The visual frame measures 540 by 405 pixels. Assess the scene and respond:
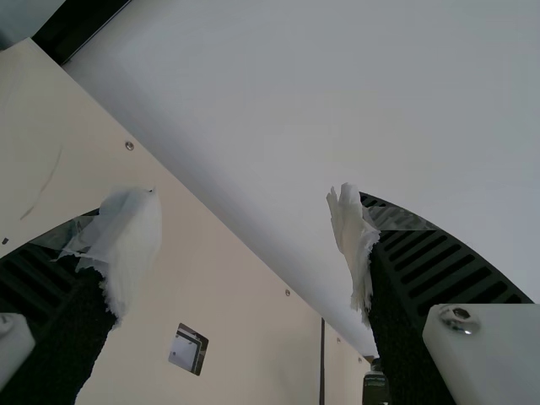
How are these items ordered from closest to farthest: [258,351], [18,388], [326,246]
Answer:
[18,388] → [258,351] → [326,246]

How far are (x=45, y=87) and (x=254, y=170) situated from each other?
0.315 meters

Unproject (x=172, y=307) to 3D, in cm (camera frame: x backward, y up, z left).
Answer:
(-45.8, -15.4, 13.6)

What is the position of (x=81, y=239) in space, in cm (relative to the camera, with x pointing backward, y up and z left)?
(-9.3, -1.2, 5.3)

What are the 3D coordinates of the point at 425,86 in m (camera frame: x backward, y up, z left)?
(-0.439, 0.149, -0.209)

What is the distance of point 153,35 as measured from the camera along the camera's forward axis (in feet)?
1.427

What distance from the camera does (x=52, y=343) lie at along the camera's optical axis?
7.1cm

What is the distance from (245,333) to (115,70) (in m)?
0.467

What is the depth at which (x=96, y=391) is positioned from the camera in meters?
0.345

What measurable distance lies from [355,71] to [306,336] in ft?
1.811

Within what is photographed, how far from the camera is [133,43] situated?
1.458 ft

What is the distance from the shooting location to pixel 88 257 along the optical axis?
8.8 centimetres

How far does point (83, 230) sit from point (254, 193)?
51.2cm

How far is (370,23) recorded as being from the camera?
0.397m

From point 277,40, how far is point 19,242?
0.373 metres

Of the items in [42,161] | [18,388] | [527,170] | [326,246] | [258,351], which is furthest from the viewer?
[326,246]

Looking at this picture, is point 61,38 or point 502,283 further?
point 61,38

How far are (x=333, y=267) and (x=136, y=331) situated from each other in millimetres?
444

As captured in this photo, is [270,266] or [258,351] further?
[270,266]

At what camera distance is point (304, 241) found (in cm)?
67.9

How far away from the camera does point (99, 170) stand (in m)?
0.429

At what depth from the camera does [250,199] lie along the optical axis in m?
0.617
